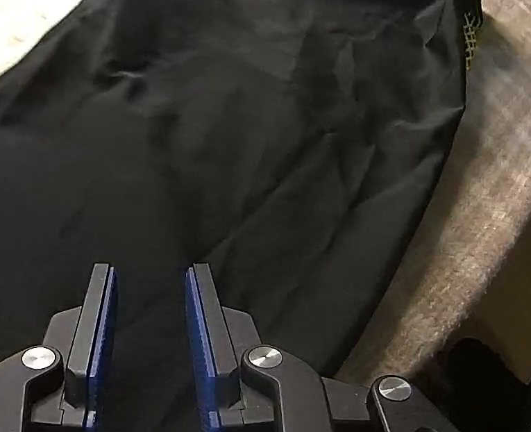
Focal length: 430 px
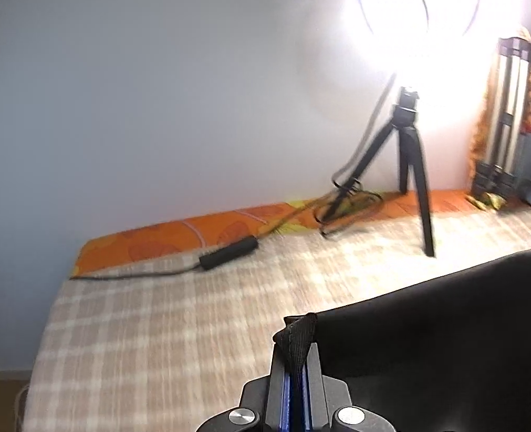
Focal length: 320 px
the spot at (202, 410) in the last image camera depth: 213 mm.
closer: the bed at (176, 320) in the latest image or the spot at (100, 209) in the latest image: The bed at (176, 320) in the latest image.
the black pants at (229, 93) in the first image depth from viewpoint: 224 mm.
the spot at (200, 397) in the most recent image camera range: 222 mm.
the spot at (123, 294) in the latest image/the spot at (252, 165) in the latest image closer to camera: The spot at (123, 294) in the latest image.
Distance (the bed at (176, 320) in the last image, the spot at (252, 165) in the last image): 235 mm.
